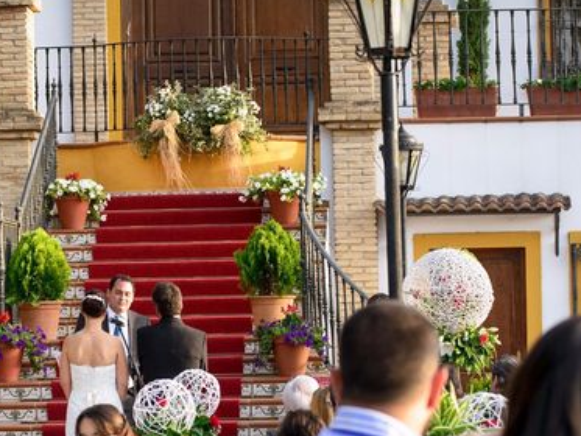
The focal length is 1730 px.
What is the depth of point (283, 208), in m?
16.516
